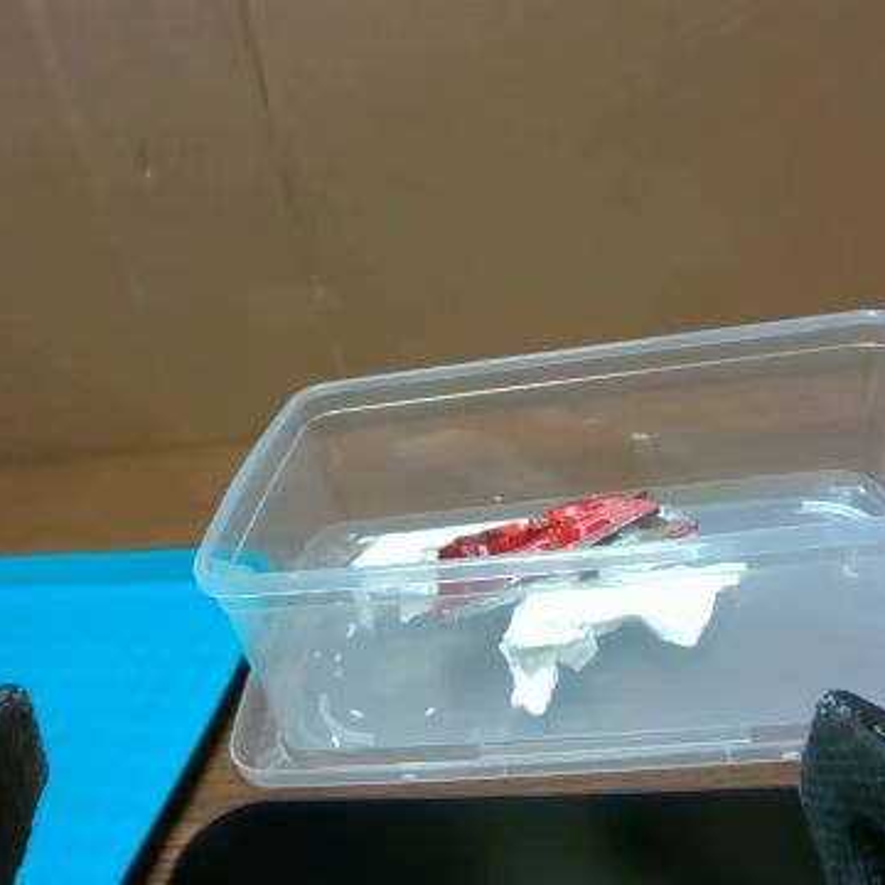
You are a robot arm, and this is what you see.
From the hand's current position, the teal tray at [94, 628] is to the left.
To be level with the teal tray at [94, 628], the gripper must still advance 0.29 m.
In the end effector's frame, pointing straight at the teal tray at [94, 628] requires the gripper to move down.
